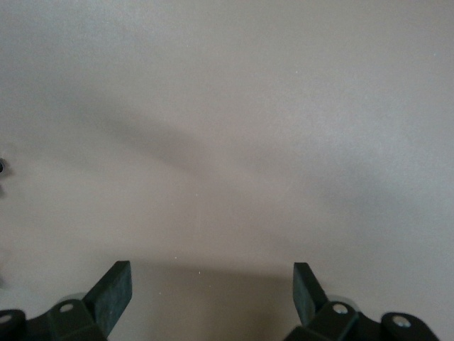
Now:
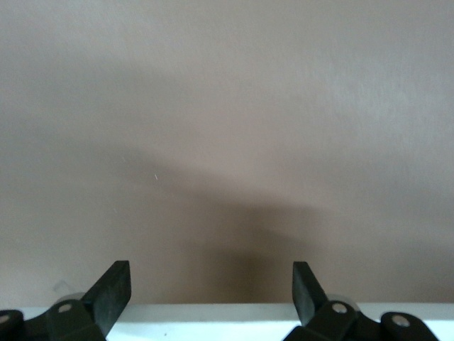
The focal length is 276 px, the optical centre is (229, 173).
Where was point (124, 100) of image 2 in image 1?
[186, 217]
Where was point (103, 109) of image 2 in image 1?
[167, 221]
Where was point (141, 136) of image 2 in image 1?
[194, 243]
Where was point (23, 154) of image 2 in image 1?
[91, 245]
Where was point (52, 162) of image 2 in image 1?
[114, 253]
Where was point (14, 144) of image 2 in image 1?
[85, 237]
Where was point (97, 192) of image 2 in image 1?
[148, 279]
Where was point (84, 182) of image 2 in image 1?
[139, 270]
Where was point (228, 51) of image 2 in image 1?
[275, 194]
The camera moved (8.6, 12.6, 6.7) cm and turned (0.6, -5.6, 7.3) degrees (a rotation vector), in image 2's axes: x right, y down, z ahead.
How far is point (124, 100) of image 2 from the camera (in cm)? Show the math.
Same point in image 1: (186, 217)
Lens distortion: small
Without the rotation = (186, 217) rotated by (-0.6, 5.6, -7.3) degrees = (219, 223)
Parallax in y = 223 − 100 = 123 px
Pixels from centre = 223 − 173 = 50 px
Depth = (focal length × move down − pixels from centre × move ahead) / parallax = (276 × 12.6 − 50 × 6.7) / 123 = (3477.6 − 335) / 123 = 3142.6 / 123 = 25.5 cm
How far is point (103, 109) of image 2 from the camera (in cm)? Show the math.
Same point in image 1: (167, 221)
Lens distortion: small
Without the rotation = (167, 221) rotated by (-0.6, 5.6, -7.3) degrees = (201, 229)
Parallax in y = 229 − 109 = 120 px
Pixels from centre = 229 − 173 = 56 px
Depth = (focal length × move down − pixels from centre × move ahead) / parallax = (276 × 12.6 − 56 × 6.7) / 120 = (3477.6 − 375.2) / 120 = 3102.4 / 120 = 25.9 cm
